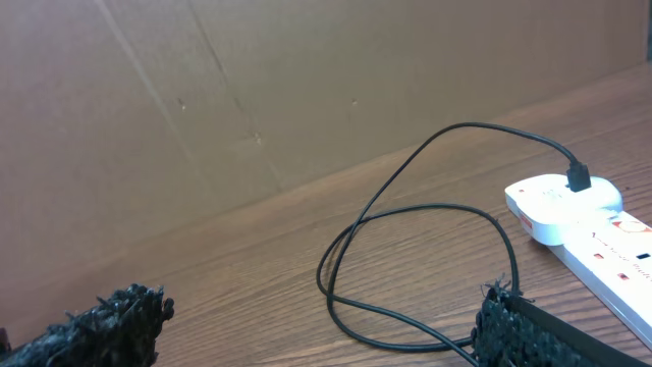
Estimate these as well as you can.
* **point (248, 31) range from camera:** 54.4cm
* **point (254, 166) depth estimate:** 65.4cm
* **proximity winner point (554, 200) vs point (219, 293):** Point (554, 200)
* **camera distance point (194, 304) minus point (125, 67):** -10.7cm
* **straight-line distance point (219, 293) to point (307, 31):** 42.8cm
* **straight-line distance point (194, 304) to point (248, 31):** 43.6cm
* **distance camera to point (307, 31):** 53.8cm
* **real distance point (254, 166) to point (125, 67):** 28.5cm
